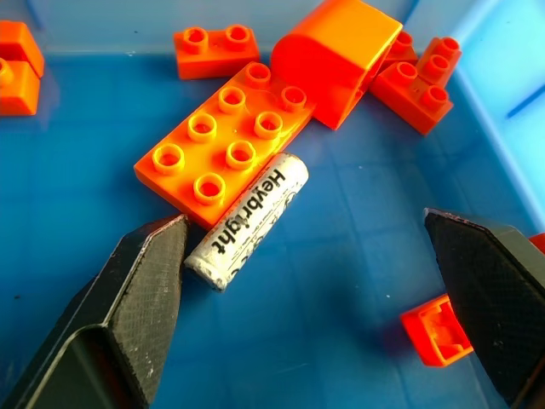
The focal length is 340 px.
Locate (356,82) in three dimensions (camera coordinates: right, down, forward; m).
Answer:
(0.029, -0.040, 0.110)

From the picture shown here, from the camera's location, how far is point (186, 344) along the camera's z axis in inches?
3.62

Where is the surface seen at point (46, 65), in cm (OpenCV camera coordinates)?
(-7.9, -4.9, 11.9)

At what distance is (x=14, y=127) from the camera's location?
0.350 feet

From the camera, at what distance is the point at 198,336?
94 mm

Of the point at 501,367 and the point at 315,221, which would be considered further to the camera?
the point at 315,221

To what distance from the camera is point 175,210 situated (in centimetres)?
10.7

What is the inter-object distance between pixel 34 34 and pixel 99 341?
114 millimetres

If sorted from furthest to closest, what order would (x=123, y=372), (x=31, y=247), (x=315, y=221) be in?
(x=315, y=221) > (x=31, y=247) > (x=123, y=372)

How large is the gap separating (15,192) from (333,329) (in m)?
0.10

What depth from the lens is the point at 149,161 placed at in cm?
10.0

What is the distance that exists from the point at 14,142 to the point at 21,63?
25mm

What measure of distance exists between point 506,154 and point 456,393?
10.3 centimetres

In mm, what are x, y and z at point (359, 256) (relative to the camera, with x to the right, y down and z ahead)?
(32, 18, 116)

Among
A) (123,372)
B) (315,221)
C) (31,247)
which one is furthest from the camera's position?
(315,221)

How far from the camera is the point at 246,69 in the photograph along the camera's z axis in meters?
0.12

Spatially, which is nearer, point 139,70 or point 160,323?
point 160,323

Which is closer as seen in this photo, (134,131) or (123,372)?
(123,372)

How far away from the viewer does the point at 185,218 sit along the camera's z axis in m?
0.09

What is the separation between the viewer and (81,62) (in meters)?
0.12

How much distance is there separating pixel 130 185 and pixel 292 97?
6.4cm

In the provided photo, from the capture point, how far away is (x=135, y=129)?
116 mm
